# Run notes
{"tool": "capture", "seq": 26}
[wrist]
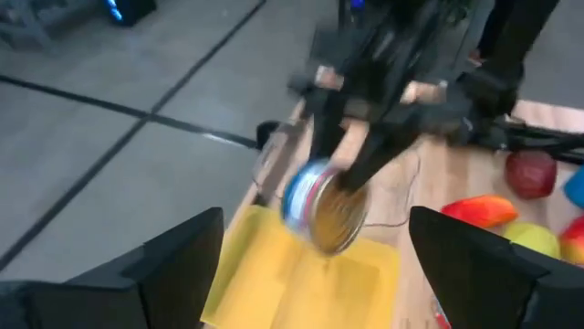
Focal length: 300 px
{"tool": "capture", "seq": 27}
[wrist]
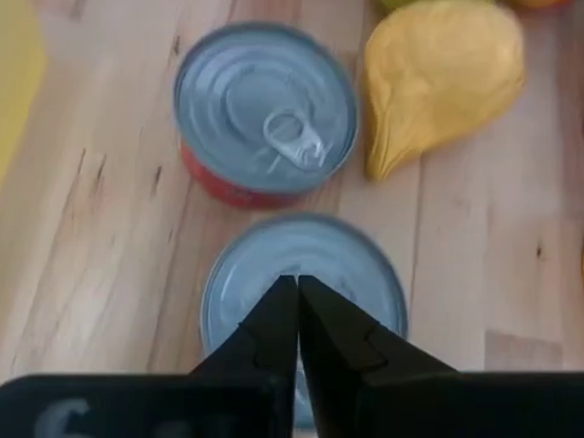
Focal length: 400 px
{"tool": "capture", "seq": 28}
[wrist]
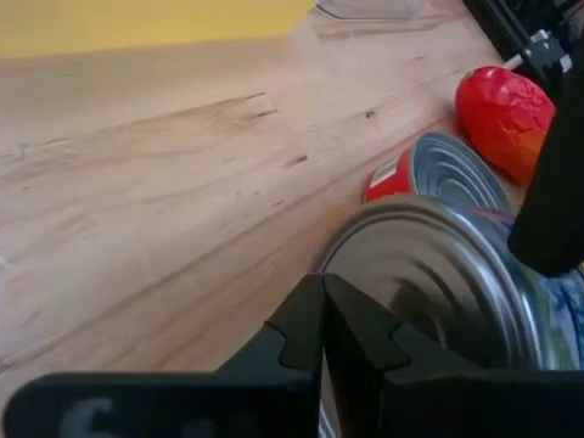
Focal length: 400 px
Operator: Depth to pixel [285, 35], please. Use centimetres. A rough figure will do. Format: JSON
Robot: {"answer_cm": 23}
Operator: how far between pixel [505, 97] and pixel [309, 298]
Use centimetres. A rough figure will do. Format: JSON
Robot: {"answer_cm": 26}
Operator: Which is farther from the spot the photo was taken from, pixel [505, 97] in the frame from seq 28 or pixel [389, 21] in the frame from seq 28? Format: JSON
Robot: {"answer": "pixel [389, 21] in the frame from seq 28"}
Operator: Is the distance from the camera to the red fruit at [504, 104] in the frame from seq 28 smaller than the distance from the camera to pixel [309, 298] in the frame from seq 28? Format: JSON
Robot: {"answer": false}
